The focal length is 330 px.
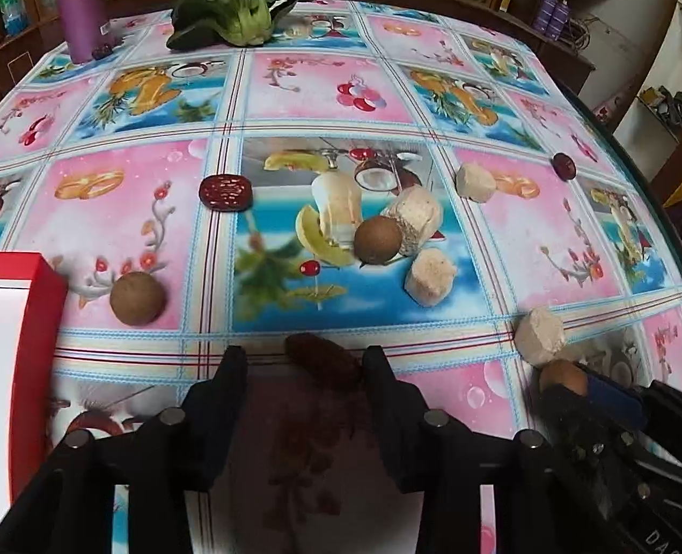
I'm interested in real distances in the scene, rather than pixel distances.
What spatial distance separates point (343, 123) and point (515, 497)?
0.738 ft

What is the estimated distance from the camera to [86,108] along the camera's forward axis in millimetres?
194

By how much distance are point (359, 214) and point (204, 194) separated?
0.080 m

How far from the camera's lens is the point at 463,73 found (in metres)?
0.316

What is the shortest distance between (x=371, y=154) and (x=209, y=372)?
0.157 metres

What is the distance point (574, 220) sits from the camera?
213mm

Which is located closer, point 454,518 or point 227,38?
point 454,518

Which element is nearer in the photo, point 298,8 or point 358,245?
point 358,245

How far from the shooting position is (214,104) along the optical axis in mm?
206

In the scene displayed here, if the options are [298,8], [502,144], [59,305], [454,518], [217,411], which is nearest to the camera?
[454,518]

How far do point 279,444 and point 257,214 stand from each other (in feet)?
0.358

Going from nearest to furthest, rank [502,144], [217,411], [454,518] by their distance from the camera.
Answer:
[454,518]
[217,411]
[502,144]

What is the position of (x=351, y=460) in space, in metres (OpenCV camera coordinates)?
(0.006, 0.069, 0.111)

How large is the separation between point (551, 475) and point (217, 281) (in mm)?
143

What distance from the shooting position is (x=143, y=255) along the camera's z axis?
13.9 cm

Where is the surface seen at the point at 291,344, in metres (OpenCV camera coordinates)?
(-0.019, 0.026, 0.125)

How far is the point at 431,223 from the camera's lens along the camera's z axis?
151mm

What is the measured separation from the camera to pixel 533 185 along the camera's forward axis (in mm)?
220

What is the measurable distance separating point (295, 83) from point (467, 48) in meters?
0.307

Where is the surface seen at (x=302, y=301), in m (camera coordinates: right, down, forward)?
(-0.017, 0.011, 0.142)

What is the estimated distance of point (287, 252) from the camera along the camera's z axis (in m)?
0.153

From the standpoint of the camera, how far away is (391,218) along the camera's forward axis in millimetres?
150

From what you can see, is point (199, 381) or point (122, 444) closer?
point (122, 444)
